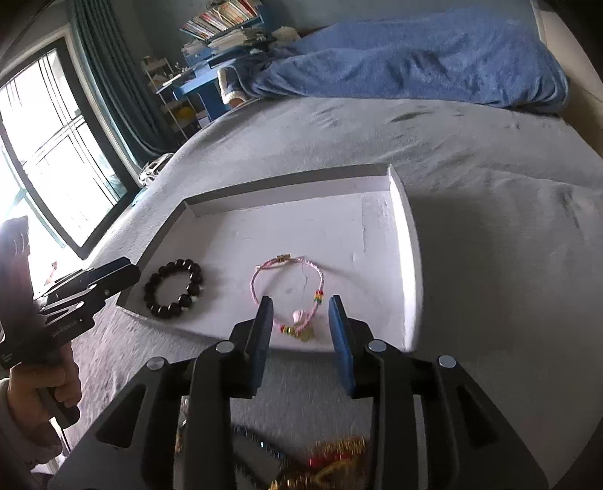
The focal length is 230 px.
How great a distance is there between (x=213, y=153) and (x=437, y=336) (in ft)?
1.96

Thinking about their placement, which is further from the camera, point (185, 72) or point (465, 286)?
point (185, 72)

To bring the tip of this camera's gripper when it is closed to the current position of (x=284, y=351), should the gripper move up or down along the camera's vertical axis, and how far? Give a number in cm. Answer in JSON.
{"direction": "down", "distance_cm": 2.9}

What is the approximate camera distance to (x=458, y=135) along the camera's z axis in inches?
12.22

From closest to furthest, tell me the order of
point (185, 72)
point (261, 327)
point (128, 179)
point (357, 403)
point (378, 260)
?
1. point (261, 327)
2. point (357, 403)
3. point (378, 260)
4. point (185, 72)
5. point (128, 179)

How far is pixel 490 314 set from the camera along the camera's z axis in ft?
0.41

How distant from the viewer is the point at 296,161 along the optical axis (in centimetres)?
36.7

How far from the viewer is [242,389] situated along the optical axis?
0.207 ft

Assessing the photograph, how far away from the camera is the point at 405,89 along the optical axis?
0.56m

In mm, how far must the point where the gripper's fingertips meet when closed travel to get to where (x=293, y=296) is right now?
62

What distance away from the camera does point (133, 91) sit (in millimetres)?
1217

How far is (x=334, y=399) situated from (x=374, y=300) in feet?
0.26

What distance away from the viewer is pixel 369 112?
47.1 centimetres

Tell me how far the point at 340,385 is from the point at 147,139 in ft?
6.95

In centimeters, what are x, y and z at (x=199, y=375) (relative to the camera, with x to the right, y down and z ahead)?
(-3.1, 4.0, 5.9)

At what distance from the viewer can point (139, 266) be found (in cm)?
24.1

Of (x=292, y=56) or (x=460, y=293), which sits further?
(x=292, y=56)

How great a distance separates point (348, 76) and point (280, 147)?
488 millimetres

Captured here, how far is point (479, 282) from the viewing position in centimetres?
14.6

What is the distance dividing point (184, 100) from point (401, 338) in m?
2.38

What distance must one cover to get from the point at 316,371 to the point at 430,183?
243 millimetres

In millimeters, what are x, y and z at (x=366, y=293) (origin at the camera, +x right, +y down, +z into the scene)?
(53, 36, 173)

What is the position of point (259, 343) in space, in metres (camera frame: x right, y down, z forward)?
(-0.015, 0.037, 0.083)

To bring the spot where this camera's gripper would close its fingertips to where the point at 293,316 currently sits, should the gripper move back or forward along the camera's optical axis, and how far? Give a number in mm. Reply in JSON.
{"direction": "forward", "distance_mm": 47}

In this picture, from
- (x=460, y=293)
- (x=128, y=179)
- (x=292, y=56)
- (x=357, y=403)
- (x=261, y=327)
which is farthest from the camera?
(x=128, y=179)

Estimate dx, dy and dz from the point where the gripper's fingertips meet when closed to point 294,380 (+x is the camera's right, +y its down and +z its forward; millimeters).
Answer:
(-4, 56, 15)

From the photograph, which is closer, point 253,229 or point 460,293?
point 460,293
